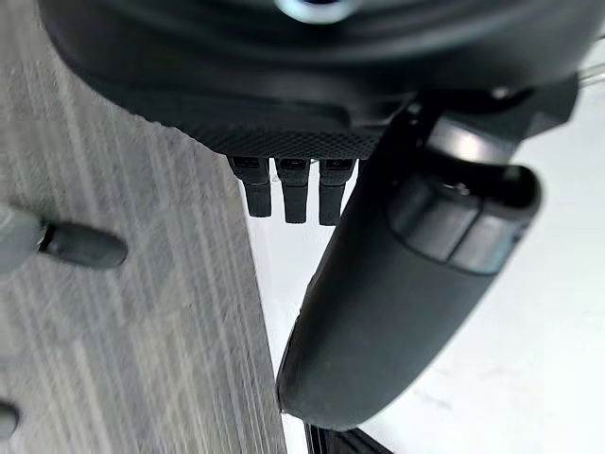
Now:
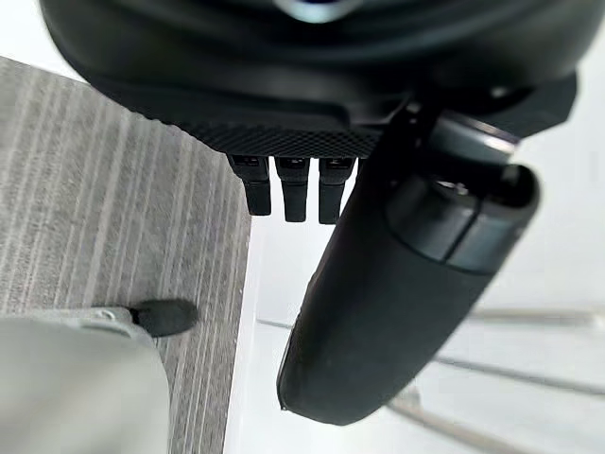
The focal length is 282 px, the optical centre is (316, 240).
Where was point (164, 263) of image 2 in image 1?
[150, 147]
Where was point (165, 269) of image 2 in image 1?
[154, 153]
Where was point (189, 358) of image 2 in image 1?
[207, 235]
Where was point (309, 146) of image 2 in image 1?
on the gripper
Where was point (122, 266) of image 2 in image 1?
[109, 155]
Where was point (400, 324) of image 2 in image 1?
on the gripper
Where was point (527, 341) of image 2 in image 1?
hidden
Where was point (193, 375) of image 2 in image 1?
[216, 248]
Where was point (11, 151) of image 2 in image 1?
out of view
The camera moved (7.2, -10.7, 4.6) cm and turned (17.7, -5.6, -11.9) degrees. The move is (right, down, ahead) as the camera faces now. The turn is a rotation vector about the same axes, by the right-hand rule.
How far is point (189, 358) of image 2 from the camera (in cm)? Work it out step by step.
In image 1: (207, 235)
Lens distortion: small
With the camera's turn undone = (207, 235) rotated by (-17.7, 5.6, 11.9) degrees = (229, 303)
Disparity in y = 303 − 358 = -55 px
Pixels from centre = 303 − 240 = 63 px
Depth = (focal length × move down − pixels from centre × move ahead) / disparity = (282 × (-10.7) − 63 × 4.6) / (-55) = (-3017.4 − 289.8) / (-55) = -3307.2 / (-55) = 60.1 cm
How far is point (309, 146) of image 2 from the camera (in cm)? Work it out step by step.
In image 1: it moves with the camera, so can't triangulate
Depth ≈ 7.8 cm
